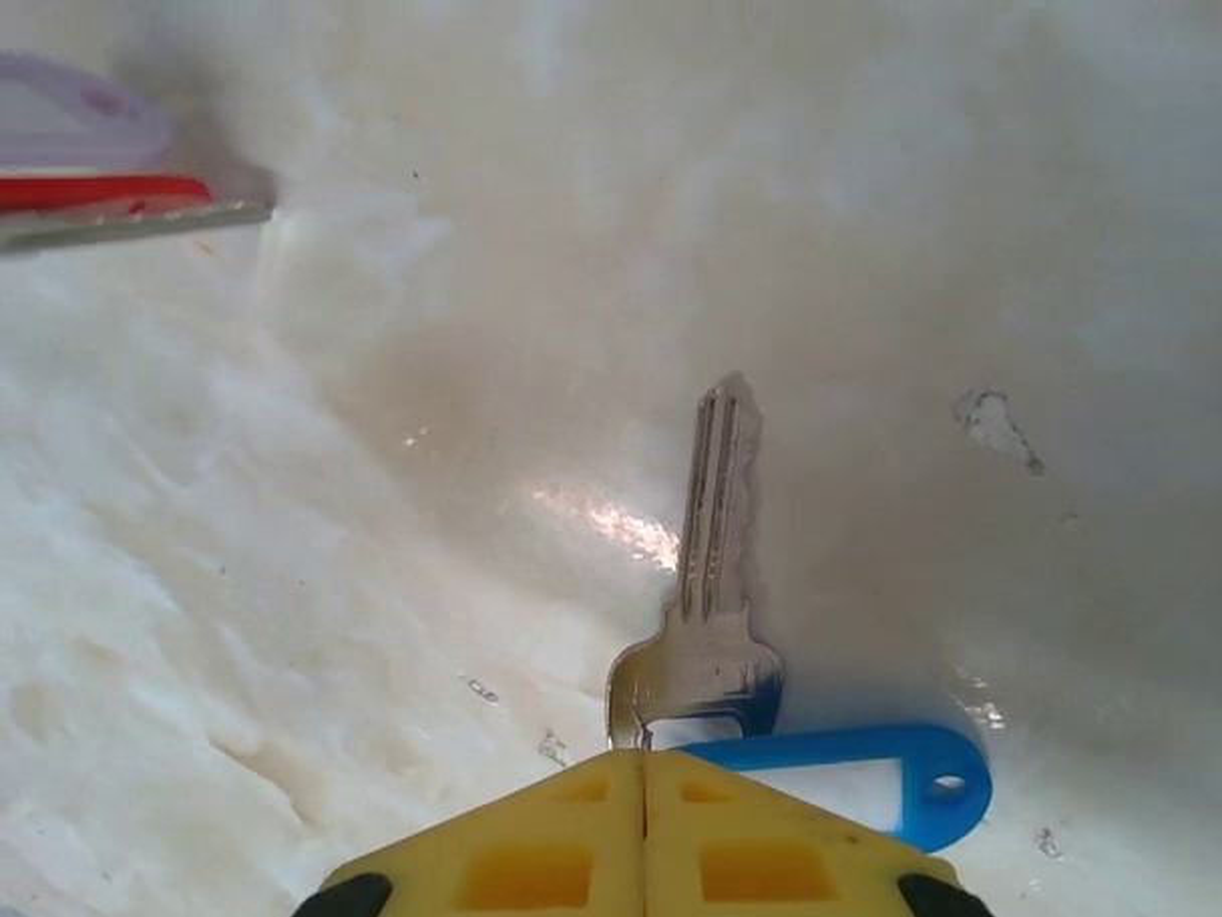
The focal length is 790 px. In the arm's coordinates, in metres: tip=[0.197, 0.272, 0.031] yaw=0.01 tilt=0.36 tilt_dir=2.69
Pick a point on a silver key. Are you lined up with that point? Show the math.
Silver key: pixel (704, 668)
Going straight down, the gripper lands at: (696, 697)
Offset right in the image ≈ 0.001 m
Offset up in the image ≈ 0.004 m
Image right, in the arm's axes = (cos(yaw), sin(yaw)) = (cos(0.01), sin(0.01)) = (1.000, 0.010)
Image up, in the arm's axes = (-sin(yaw), cos(yaw)) = (-0.010, 1.000)
Move = offset right * image right + offset up * image up = 0.001 * (1.000, 0.010) + 0.004 * (-0.010, 1.000) = (0.001, 0.004) m
New position = tip + move = (0.197, 0.272) + (0.001, 0.004) = (0.198, 0.276) m
Distance to move = sqrt(0.001^2 + 0.004^2) = 0.004 m
Lined up (within 0.02 m)? 0.004 < 0.02, so yes
